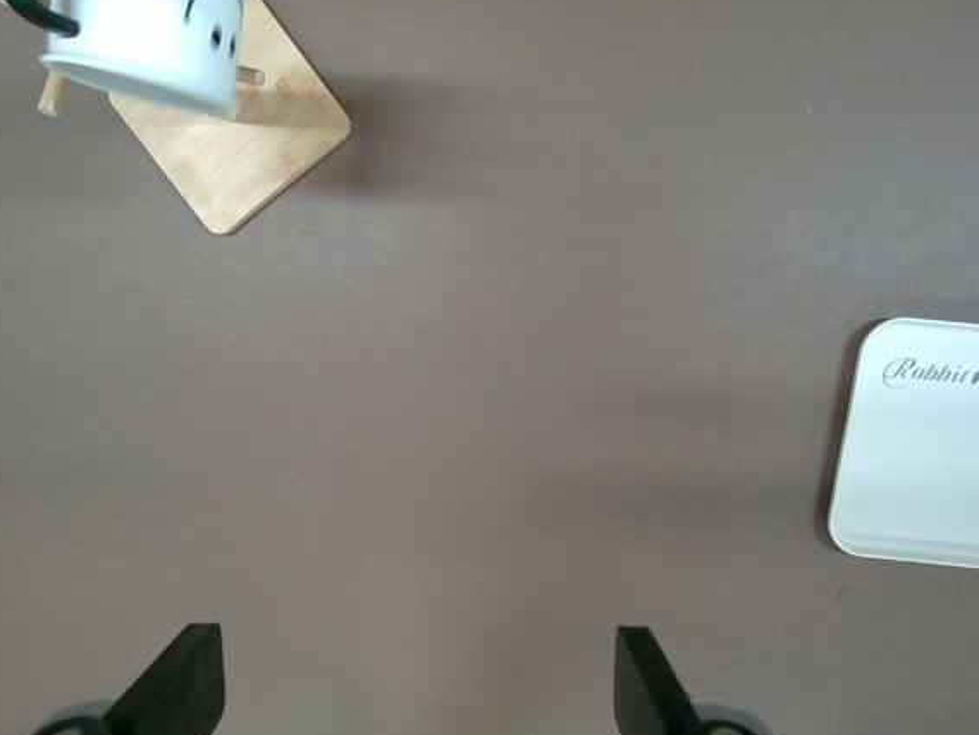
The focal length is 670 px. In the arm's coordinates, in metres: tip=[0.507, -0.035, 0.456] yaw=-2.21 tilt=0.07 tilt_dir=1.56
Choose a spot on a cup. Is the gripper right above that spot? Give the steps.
Cup: at (155, 45)
Going straight down, the gripper lands at: (477, 413)
Error right in the image ~ -0.139 m
Error up in the image ~ 0.214 m
Image right, in the arm's axes = (cos(yaw), sin(yaw)) = (cos(-2.21), sin(-2.21)) = (-0.597, -0.803)
Image up, in the arm's axes = (-sin(yaw), cos(yaw)) = (0.803, -0.597)
Move = error right * image right + error up * image up = -0.139 * (-0.597, -0.803) + 0.214 * (0.803, -0.597) = (0.255, -0.016) m
Target = tip + move = (0.507, -0.035) + (0.255, -0.016) = (0.762, -0.051) m
Distance to move = sqrt(0.255**2 + (-0.016)**2) = 0.256 m
Lined up (within 0.02 m)? 0.256 >= 0.02, so no
